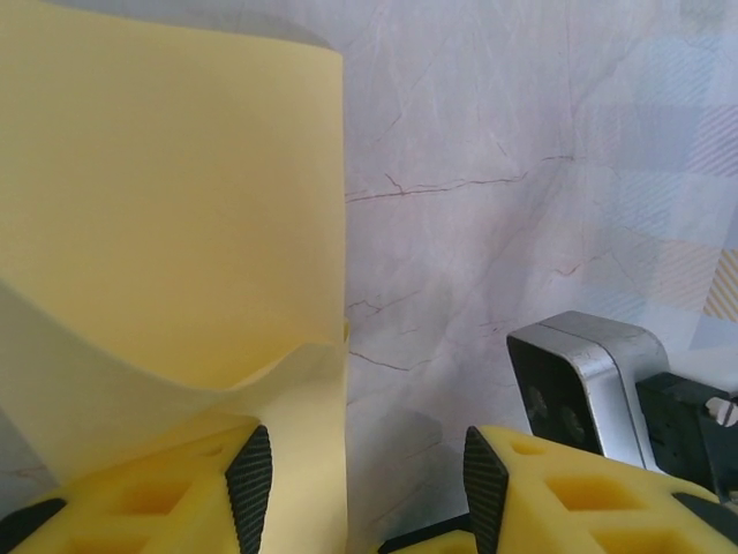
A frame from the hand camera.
Tell me the distance between the surface at (661, 96) and the surface at (239, 254). Roughly is fine.

24 cm

Tell me the distance between the surface at (501, 61) and the surface at (584, 431). Roughly is fine.

10 cm

Tell me the distance between the surface at (112, 311) and the surface at (363, 409). Roughly is fine.

7 cm

What is the distance between the camera and the surface at (501, 61)? Roughly is fine.

12 cm

Let me know the depth of the surface at (112, 311). Roughly is fine.

7 cm

Report the depth value at the surface at (363, 409). Roughly is fine.

12 cm

Depth of the surface at (584, 431) from the viewer? Roughly is fine.

11 cm

